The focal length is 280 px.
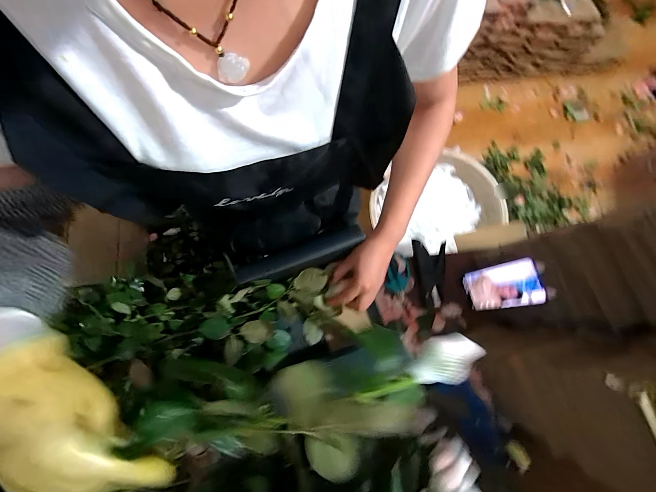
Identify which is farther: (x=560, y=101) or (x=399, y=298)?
(x=560, y=101)

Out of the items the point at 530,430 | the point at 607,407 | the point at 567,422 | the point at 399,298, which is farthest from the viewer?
the point at 399,298

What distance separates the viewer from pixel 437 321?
606 mm

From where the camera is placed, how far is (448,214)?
1.247 metres

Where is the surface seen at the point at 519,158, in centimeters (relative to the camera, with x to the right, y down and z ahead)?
(116.7, -53.7, 172.9)

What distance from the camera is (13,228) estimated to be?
0.927 feet

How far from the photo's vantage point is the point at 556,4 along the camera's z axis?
1451 mm

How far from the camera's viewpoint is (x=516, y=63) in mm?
1648

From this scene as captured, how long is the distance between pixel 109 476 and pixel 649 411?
506 mm

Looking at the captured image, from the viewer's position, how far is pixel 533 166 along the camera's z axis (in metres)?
1.683

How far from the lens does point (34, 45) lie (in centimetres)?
15.8

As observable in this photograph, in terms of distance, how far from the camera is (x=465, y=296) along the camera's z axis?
0.624 metres

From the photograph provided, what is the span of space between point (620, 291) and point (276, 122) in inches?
18.79

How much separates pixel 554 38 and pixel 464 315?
175.1 centimetres

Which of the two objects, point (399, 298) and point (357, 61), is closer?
point (357, 61)

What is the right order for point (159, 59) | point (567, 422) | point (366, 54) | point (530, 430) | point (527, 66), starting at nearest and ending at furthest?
point (159, 59) → point (366, 54) → point (567, 422) → point (530, 430) → point (527, 66)

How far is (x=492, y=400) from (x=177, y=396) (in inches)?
22.34

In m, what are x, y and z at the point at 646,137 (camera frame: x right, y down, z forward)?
(1.988, -0.674, 1.764)

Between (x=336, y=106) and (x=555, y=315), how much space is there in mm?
501

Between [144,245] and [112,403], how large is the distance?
1444 millimetres

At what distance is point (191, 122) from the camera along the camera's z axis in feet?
0.694

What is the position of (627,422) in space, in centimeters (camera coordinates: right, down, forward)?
(33.0, 19.5, 31.2)

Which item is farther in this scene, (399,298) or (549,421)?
(399,298)
